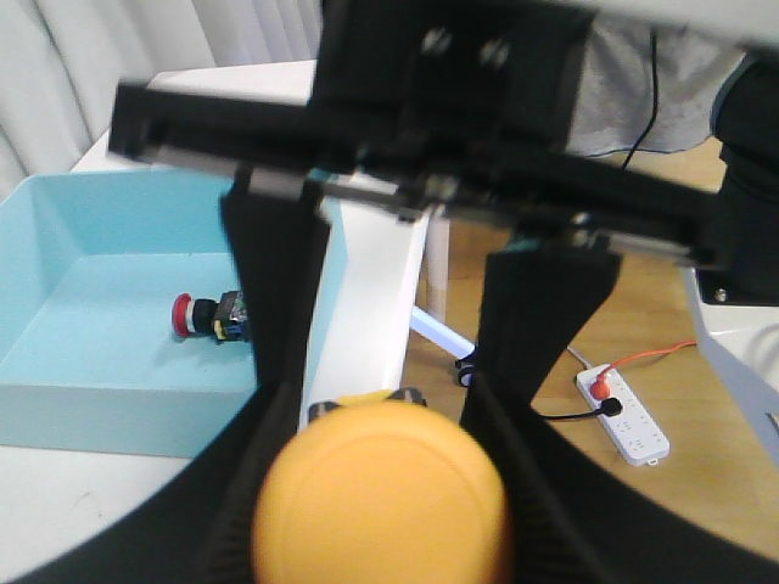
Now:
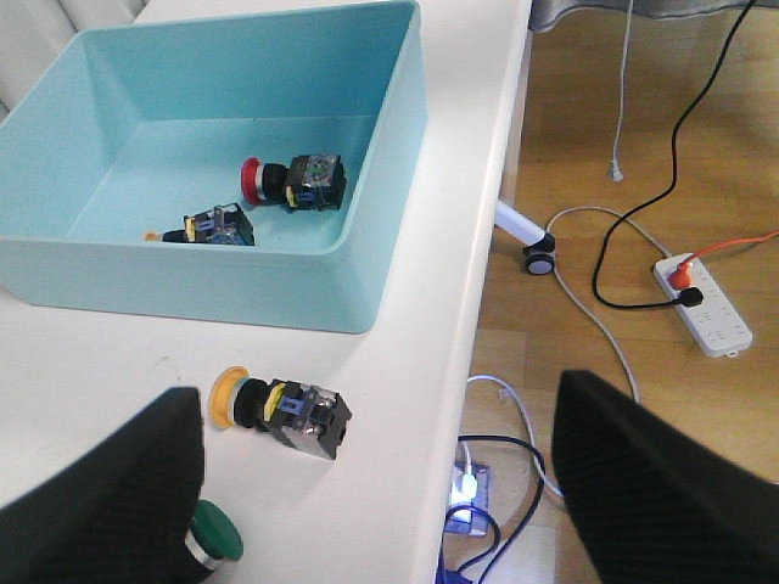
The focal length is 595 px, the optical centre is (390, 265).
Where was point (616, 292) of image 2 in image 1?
[544, 403]
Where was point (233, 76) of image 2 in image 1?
[171, 217]
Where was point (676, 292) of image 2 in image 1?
[597, 402]
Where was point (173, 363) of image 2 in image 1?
[95, 498]
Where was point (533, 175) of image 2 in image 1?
[463, 290]
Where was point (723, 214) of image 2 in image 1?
[635, 327]
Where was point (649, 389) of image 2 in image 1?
hidden
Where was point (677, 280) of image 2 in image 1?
[597, 390]
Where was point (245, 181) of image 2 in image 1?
[176, 316]
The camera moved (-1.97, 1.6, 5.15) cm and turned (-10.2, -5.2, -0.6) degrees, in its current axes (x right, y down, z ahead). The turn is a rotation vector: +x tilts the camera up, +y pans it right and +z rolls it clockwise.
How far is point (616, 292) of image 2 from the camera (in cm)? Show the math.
In image 1: (544, 403)
Lens distortion: small
With the camera's turn undone = (544, 403) rotated by (10.2, 5.2, 0.6) degrees = (598, 299)
Disparity in x = 598 - 616 = -18 px
Pixels from centre = 598 - 390 = 208 px
Depth = (focal length * move right - pixels from centre * move ahead) / disparity = (595 * (-1.97) - 208 * 5.15) / (-18) = (-1172.15 - 1071.2) / (-18) = -2243.35 / (-18) = 124.6 cm
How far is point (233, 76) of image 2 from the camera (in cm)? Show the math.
In image 1: (171, 217)
Lens distortion: small
With the camera's turn undone = (171, 217) rotated by (10.2, 5.2, 0.6) degrees = (226, 109)
Disparity in y = 109 - 76 = 33 px
Pixels from centre = 109 - 265 = -156 px
Depth = (focal length * move down - pixels from centre * move ahead) / disparity = (595 * 1.6 - (-156) * 5.15) / 33 = (952 - (-803.4)) / 33 = 1755.4 / 33 = 53.2 cm
